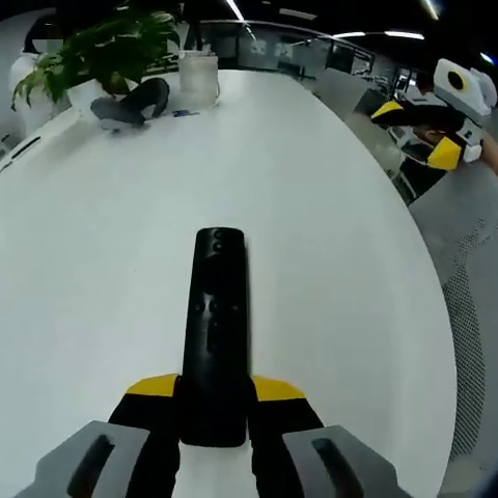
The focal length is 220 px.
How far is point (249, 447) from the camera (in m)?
0.10
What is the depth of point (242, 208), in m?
0.20
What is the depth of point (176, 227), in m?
0.19
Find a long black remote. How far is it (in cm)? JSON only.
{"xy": [214, 388], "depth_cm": 10.0}
